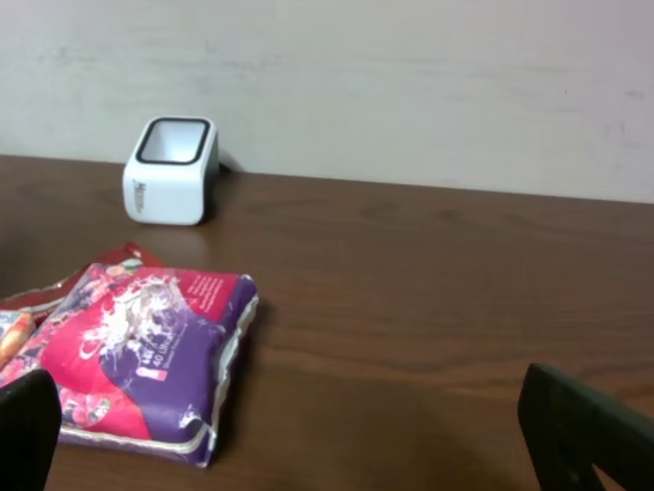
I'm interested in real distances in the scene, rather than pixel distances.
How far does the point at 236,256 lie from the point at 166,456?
22.8 cm

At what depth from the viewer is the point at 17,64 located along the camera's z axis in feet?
1.869

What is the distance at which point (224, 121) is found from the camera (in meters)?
0.585

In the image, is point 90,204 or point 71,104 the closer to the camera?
point 90,204

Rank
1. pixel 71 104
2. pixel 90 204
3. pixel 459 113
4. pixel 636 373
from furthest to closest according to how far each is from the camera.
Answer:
pixel 71 104 → pixel 459 113 → pixel 90 204 → pixel 636 373

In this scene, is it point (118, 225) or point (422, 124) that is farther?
point (422, 124)

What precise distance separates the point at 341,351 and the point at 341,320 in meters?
0.035

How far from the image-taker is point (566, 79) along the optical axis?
1.724 feet

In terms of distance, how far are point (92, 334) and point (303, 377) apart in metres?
0.140

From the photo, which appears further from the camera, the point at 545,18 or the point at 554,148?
the point at 554,148

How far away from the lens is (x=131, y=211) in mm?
475

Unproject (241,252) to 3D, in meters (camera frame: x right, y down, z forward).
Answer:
(-0.085, 0.007, 0.445)

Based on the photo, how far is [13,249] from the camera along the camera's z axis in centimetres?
42.8

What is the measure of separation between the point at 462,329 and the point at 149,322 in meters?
0.235

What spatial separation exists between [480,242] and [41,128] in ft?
1.976

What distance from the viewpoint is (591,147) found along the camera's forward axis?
0.559 meters

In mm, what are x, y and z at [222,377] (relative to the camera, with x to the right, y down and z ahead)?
(-60, 76, 259)

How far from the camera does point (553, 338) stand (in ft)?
1.192

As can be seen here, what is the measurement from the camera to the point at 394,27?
0.513 meters

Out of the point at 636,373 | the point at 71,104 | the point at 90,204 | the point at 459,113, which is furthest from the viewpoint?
the point at 71,104

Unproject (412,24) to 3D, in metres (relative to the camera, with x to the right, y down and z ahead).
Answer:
(0.093, -0.243, 0.510)

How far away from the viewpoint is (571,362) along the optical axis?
0.342 metres

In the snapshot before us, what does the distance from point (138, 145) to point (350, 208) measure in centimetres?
24.9
